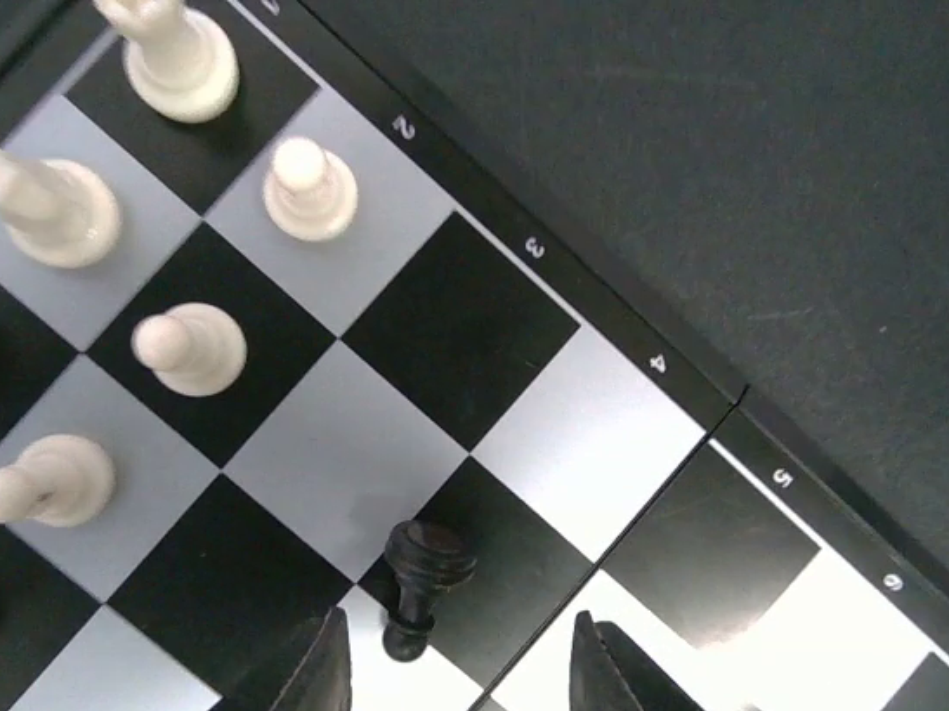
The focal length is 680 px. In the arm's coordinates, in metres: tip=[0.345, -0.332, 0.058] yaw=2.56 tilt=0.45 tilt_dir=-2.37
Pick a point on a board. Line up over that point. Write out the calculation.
Board: pixel (446, 371)
Spot straight below the gripper: (447, 599)
Gap right in the picture ≈ -0.001 m
Gap up in the picture ≈ 0.041 m
Picture right, in the arm's axes = (cos(yaw), sin(yaw)) = (cos(2.56), sin(2.56)) = (-0.836, 0.549)
Picture up, in the arm's axes = (-sin(yaw), cos(yaw)) = (-0.549, -0.836)
Move = gap right * picture right + gap up * picture up = -0.001 * (-0.836, 0.549) + 0.041 * (-0.549, -0.836) = (-0.022, -0.035) m
Goal = tip + move = (0.345, -0.332) + (-0.022, -0.035) = (0.323, -0.367) m
Distance to move = sqrt((-0.022)^2 + (-0.035)^2) = 0.041 m
Lined up already (within 0.02 m)? 0.041 >= 0.02, so no
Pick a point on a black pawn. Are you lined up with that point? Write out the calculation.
Black pawn: pixel (427, 555)
Spot straight below the gripper: (447, 599)
Gap right in the picture ≈ -0.004 m
Gap up in the picture ≈ 0.010 m
Picture right, in the arm's axes = (cos(yaw), sin(yaw)) = (cos(2.56), sin(2.56)) = (-0.836, 0.549)
Picture up, in the arm's axes = (-sin(yaw), cos(yaw)) = (-0.549, -0.836)
Move = gap right * picture right + gap up * picture up = -0.004 * (-0.836, 0.549) + 0.010 * (-0.549, -0.836) = (-0.002, -0.011) m
Goal = tip + move = (0.345, -0.332) + (-0.002, -0.011) = (0.343, -0.343) m
Distance to move = sqrt((-0.002)^2 + (-0.011)^2) = 0.011 m
Lined up (within 0.02 m)? 0.011 < 0.02, so yes
